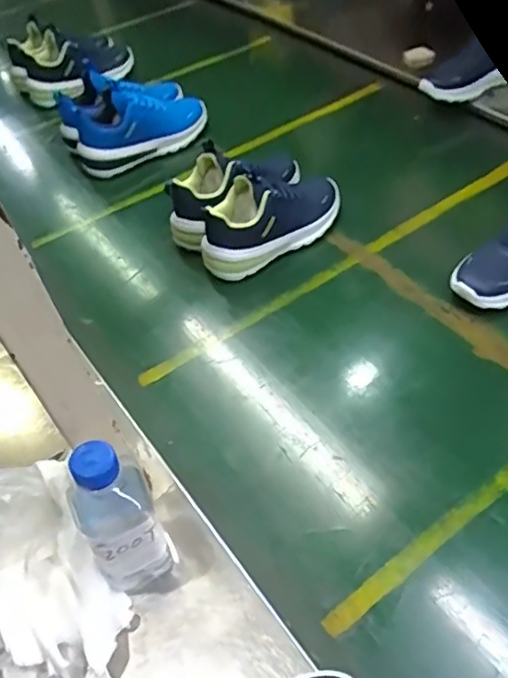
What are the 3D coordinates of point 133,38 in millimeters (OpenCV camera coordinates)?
(-223, -560, 1143)

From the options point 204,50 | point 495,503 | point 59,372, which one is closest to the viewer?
point 59,372

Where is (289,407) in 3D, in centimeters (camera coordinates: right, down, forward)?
(4.0, 7.7, 64.9)

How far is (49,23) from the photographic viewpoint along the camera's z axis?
107.4 cm

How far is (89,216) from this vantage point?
0.91 m

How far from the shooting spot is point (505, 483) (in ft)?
1.81

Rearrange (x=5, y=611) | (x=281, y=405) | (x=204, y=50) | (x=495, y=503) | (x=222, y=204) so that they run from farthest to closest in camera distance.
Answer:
(x=204, y=50), (x=222, y=204), (x=281, y=405), (x=495, y=503), (x=5, y=611)

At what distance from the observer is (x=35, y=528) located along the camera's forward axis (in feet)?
1.68

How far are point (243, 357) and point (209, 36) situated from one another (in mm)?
728

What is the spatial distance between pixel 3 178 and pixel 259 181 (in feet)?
2.21

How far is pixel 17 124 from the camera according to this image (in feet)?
3.57

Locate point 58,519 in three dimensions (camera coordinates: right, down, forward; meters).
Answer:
(-0.174, 0.162, 0.528)

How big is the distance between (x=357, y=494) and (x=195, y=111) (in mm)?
709

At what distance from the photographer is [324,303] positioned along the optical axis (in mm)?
736

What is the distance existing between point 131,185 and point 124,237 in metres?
0.14

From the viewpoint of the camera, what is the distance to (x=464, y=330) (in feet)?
2.24

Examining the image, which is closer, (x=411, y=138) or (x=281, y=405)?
(x=281, y=405)

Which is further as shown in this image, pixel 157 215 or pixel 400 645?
pixel 157 215

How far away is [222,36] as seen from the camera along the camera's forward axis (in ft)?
3.74

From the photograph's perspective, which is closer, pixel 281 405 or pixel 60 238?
pixel 281 405

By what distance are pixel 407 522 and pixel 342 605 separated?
0.329ft

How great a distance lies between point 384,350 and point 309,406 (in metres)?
0.11

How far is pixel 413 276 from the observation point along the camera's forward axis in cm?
76.3
